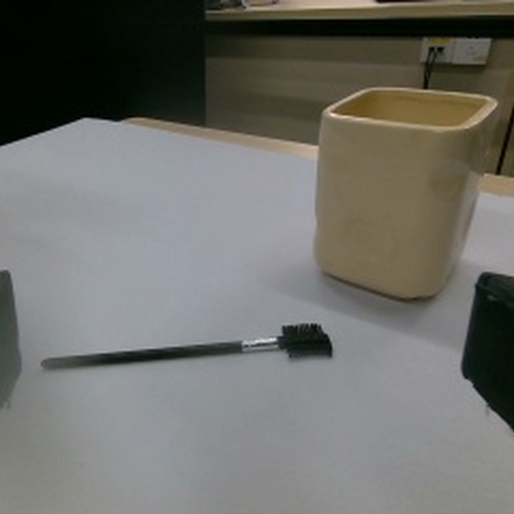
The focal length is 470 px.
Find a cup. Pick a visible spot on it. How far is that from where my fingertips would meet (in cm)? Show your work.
Where the fingertips would meet: at (235, 291), depth: about 11.2 cm
Cup: at (405, 138), depth: about 23.5 cm
Forward = object depth - fingertip depth = 23.5 - 11.2 = 12.3 cm
Right of the fingertips: about 9.7 cm
Down from the fingertips: about -6.9 cm
Straight-line distance = sqrt(forward^2 + right^2 + down^2) = sqrt(12.3^2 + 9.7^2 + (-6.9)^2) = 17.1 cm
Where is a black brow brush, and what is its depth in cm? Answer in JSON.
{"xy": [305, 341], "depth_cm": 25.9}
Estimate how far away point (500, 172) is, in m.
1.35
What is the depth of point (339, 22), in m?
1.10
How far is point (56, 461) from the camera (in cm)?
21.1
